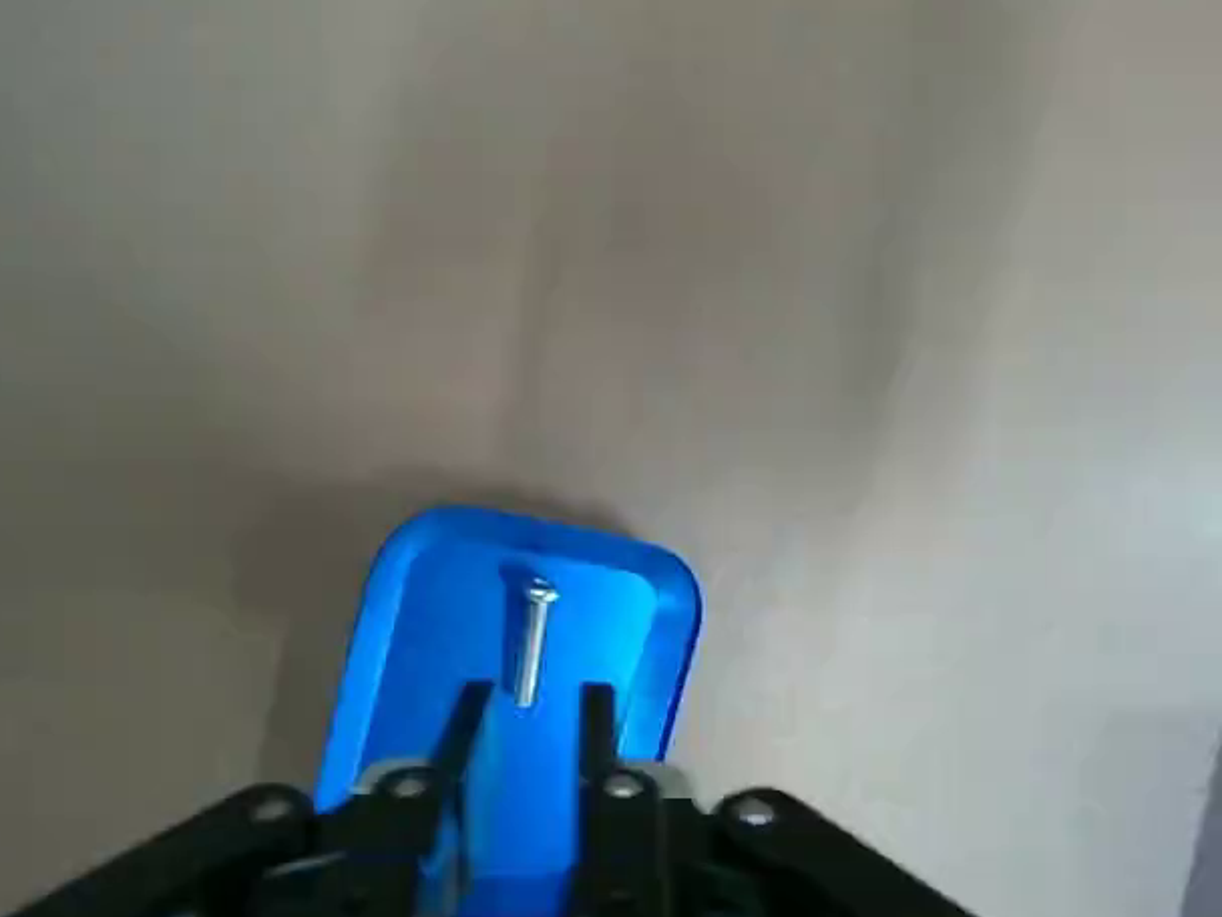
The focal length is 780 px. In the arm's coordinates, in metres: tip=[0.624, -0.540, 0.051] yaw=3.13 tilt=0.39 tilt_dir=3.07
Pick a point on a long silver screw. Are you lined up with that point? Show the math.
Long silver screw: pixel (529, 636)
Where the gripper would land: (498, 665)
Offset right in the image: about 0.007 m
Offset up in the image: about 0.006 m
Image right, in the arm's axes = (cos(yaw), sin(yaw)) = (cos(3.13), sin(3.13)) = (-1.000, 0.012)
Image up, in the arm's axes = (-sin(yaw), cos(yaw)) = (-0.012, -1.000)
Move = offset right * image right + offset up * image up = 0.007 * (-1.000, 0.012) + 0.006 * (-0.012, -1.000) = (-0.007, -0.006) m
Goal = tip + move = (0.624, -0.540) + (-0.007, -0.006) = (0.617, -0.546) m
Distance to move = sqrt((-0.007)^2 + (-0.006)^2) = 0.009 m
Lined up (within 0.02 m)? 0.009 < 0.02, so yes
